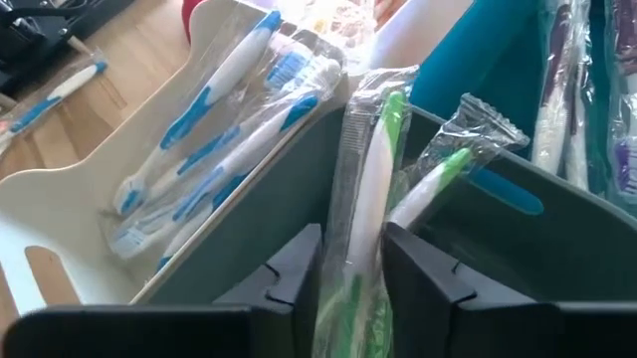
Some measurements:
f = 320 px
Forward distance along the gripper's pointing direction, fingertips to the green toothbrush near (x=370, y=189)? Approximately 1.5 cm
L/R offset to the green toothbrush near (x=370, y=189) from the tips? 0.6 cm right
